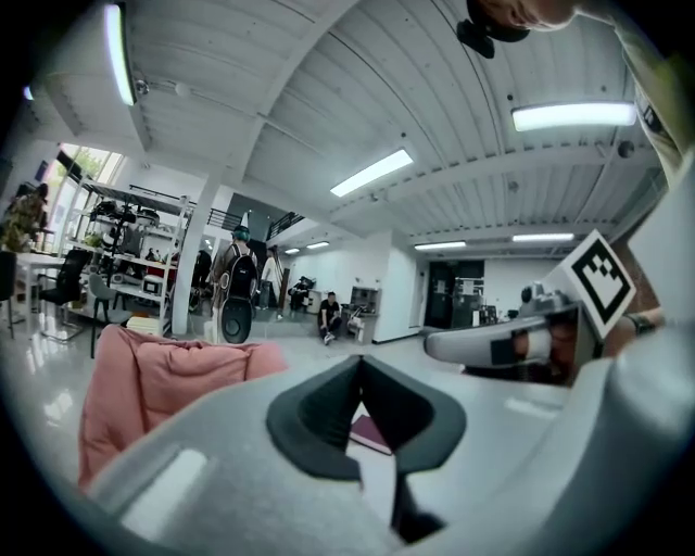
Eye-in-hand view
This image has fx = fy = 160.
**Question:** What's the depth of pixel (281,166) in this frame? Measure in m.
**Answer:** 2.168 metres

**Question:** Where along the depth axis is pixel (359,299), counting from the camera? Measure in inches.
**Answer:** 151.2 inches

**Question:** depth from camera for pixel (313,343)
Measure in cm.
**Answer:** 292.7 centimetres

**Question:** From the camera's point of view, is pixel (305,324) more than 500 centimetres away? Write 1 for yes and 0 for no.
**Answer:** 0

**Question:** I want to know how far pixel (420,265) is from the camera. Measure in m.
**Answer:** 4.689 metres

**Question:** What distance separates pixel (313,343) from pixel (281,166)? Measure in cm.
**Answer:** 312.4 centimetres

